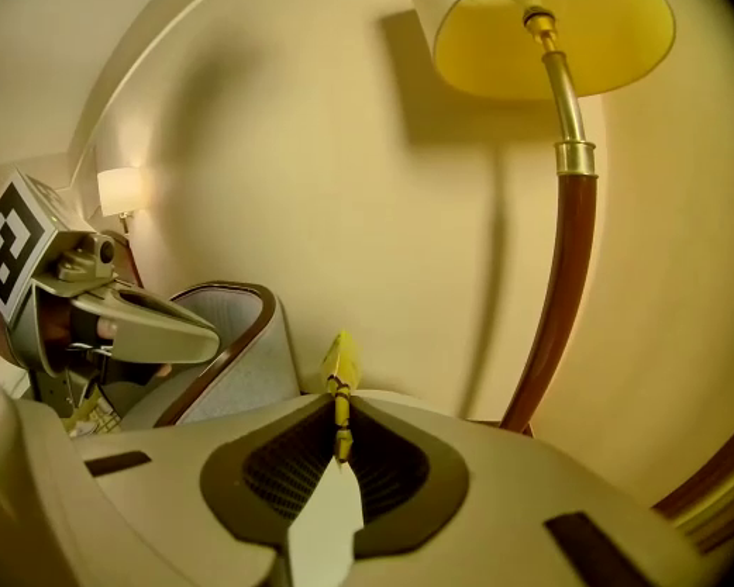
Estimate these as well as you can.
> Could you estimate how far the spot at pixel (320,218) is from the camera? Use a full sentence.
From the look of it, the spot at pixel (320,218) is 632 millimeters from the camera.
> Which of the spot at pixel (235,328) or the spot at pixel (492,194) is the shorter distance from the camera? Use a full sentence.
Of the spot at pixel (235,328) and the spot at pixel (492,194), the one in front from the camera's view is the spot at pixel (492,194).
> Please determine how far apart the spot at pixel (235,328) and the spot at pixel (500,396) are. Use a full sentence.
The spot at pixel (235,328) and the spot at pixel (500,396) are 1122 millimeters apart.
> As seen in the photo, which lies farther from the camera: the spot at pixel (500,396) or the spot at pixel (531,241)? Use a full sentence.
Of the spot at pixel (500,396) and the spot at pixel (531,241), the one with the larger depth is the spot at pixel (500,396).
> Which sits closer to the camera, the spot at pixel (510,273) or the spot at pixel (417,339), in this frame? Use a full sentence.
For the spot at pixel (510,273) versus the spot at pixel (417,339), closer to the camera is the spot at pixel (510,273).
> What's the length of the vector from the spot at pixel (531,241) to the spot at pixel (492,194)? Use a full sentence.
The direct distance between the spot at pixel (531,241) and the spot at pixel (492,194) works out to 178 millimeters.
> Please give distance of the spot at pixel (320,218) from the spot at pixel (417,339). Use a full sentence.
The direct distance between the spot at pixel (320,218) and the spot at pixel (417,339) works out to 525 millimeters.
